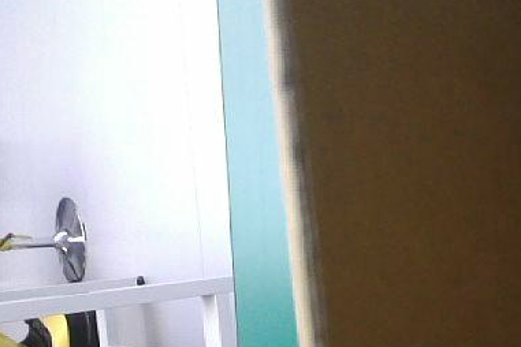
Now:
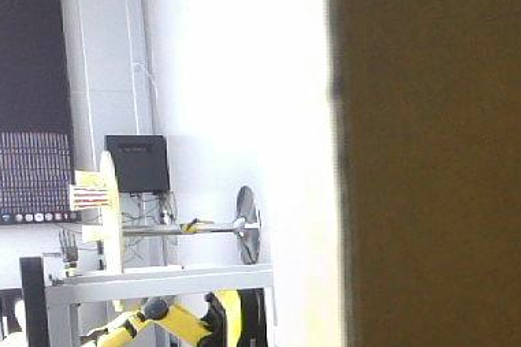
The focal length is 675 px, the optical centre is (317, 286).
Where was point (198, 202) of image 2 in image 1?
[9, 215]
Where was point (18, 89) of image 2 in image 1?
out of view
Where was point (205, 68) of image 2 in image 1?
[12, 71]
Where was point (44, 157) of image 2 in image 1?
out of view
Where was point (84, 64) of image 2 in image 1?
out of view
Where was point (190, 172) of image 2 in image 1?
out of view
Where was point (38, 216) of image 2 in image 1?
out of view
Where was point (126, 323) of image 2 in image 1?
out of view
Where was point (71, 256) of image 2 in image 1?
out of view
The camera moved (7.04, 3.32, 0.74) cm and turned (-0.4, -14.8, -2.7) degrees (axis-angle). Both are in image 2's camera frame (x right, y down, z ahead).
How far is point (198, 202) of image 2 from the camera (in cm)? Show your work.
In image 1: (9, 215)
Lens distortion: small
With the camera's turn undone = (9, 215) rotated by (0.4, 14.8, 2.7) degrees = (204, 206)
Shift in x = 204 - 198 = 6 px, too small to triangulate
Estimated depth ≈ 512.1 cm
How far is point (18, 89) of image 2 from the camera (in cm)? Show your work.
In image 1: out of view, so can't triangulate
Estimated depth ≈ 583.0 cm
